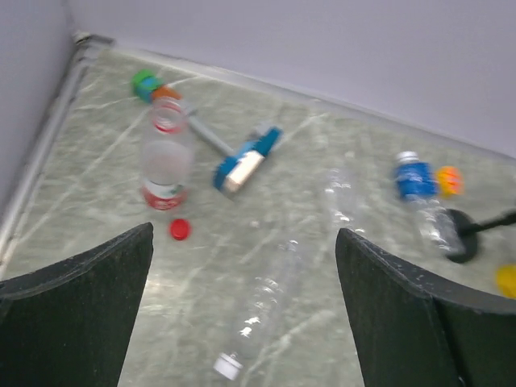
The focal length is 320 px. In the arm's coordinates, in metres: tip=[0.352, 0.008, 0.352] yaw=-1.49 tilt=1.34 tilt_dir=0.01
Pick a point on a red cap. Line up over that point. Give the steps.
Red cap: pixel (180, 226)
Spot straight below the gripper: (183, 306)
Offset right in the image ~ -0.018 m
Offset up in the image ~ 0.112 m
Image right, in the arm's axes = (cos(yaw), sin(yaw)) = (cos(-1.49), sin(-1.49)) = (0.081, -0.997)
Image up, in the arm's axes = (-sin(yaw), cos(yaw)) = (0.997, 0.081)
Move = offset right * image right + offset up * image up = -0.018 * (0.081, -0.997) + 0.112 * (0.997, 0.081) = (0.110, 0.027) m
New position = tip + move = (0.352, 0.008) + (0.110, 0.027) = (0.462, 0.035) m
Length of the move = sqrt(0.110**2 + 0.027**2) = 0.113 m
Already lined up (within 0.02 m)? 0.113 >= 0.02, so no
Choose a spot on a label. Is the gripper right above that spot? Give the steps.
Label: pixel (164, 197)
Spot straight below the gripper: (183, 306)
Offset right in the image ~ -0.045 m
Offset up in the image ~ 0.117 m
Image right, in the arm's axes = (cos(yaw), sin(yaw)) = (cos(-1.49), sin(-1.49)) = (0.081, -0.997)
Image up, in the arm's axes = (-sin(yaw), cos(yaw)) = (0.997, 0.081)
Move = offset right * image right + offset up * image up = -0.045 * (0.081, -0.997) + 0.117 * (0.997, 0.081) = (0.113, 0.054) m
New position = tip + move = (0.352, 0.008) + (0.113, 0.054) = (0.465, 0.062) m
Length of the move = sqrt(0.113**2 + 0.054**2) = 0.125 m
Lined up (within 0.02 m)? 0.125 >= 0.02, so no
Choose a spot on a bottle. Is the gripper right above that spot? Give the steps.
Bottle: pixel (167, 143)
Spot straight below the gripper: (183, 306)
Offset right in the image ~ -0.047 m
Offset up in the image ~ 0.133 m
Image right, in the arm's axes = (cos(yaw), sin(yaw)) = (cos(-1.49), sin(-1.49)) = (0.081, -0.997)
Image up, in the arm's axes = (-sin(yaw), cos(yaw)) = (0.997, 0.081)
Move = offset right * image right + offset up * image up = -0.047 * (0.081, -0.997) + 0.133 * (0.997, 0.081) = (0.129, 0.058) m
New position = tip + move = (0.352, 0.008) + (0.129, 0.058) = (0.481, 0.066) m
Length of the move = sqrt(0.129**2 + 0.058**2) = 0.141 m
Lined up (within 0.02 m)? 0.141 >= 0.02, so no
